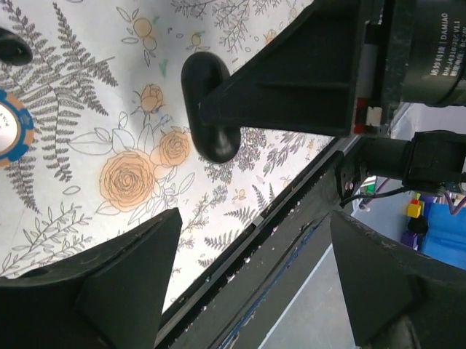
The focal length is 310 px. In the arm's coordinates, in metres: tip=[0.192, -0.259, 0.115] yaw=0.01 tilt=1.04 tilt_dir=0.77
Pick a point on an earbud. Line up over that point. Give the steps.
Earbud: at (11, 50)
Where the gripper would land: (136, 182)
Offset right in the picture ≈ -0.062 m
Offset up in the picture ≈ 0.076 m
Picture right, in the arm's axes = (cos(yaw), sin(yaw)) = (cos(0.01), sin(0.01)) = (1.000, 0.010)
Picture up, in the arm's axes = (-sin(yaw), cos(yaw)) = (-0.010, 1.000)
Move = offset right × picture right + offset up × picture up = -0.062 × (1.000, 0.010) + 0.076 × (-0.010, 1.000) = (-0.063, 0.075) m
Target = tip + move = (0.192, -0.259) + (-0.063, 0.075) = (0.129, -0.184) m
Distance to move = √((-0.063)² + 0.075²) = 0.098 m
Lined up already (within 0.02 m)? 0.098 ≥ 0.02, so no
